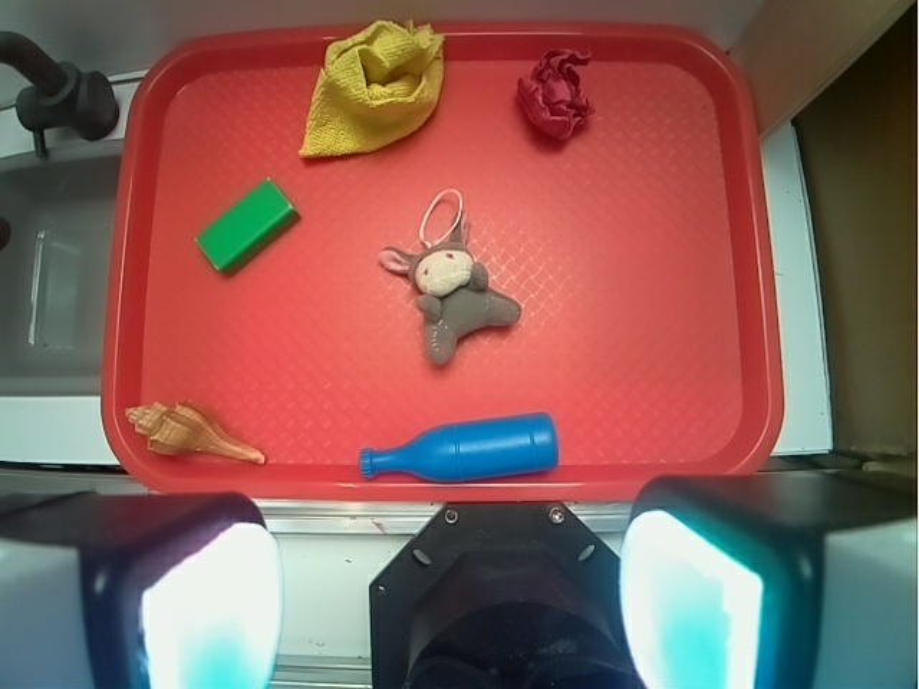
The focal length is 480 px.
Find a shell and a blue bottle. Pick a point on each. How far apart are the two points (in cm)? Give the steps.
Shell: at (188, 428), depth ≈ 27.1 cm
Blue bottle: at (463, 447), depth ≈ 26.6 cm
Difference in the image plane ≈ 16.0 cm
Depth difference = 27.1 − 26.6 = 0.5 cm
Straight-line distance = √(difference in the image plane² + depth difference²) = √(16.0² + 0.5²) = 16.0 cm
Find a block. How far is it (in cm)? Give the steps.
Location: (247, 224)
Edge pixels: (207, 261), (284, 196)
Size in the image = √((284 − 207)² + (261 − 196)²) = 101 px
Actual size ≈ 6.4 cm
Distance from the camera = focal length × actual size ÷ size in the image = 480 × 6.4 ÷ 101 = 30.4 cm
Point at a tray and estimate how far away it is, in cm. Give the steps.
Location: (747, 216)
Edge pixels: (113, 265), (772, 260)
Size in the image = √((772 − 113)² + (265 − 260)²) = 659 px
Actual size ≈ 41.8 cm
Distance from the camera = focal length × actual size ÷ size in the image = 480 × 41.8 ÷ 659 = 30.4 cm
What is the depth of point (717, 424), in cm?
28.6
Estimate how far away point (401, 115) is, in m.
0.29
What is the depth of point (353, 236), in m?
0.30
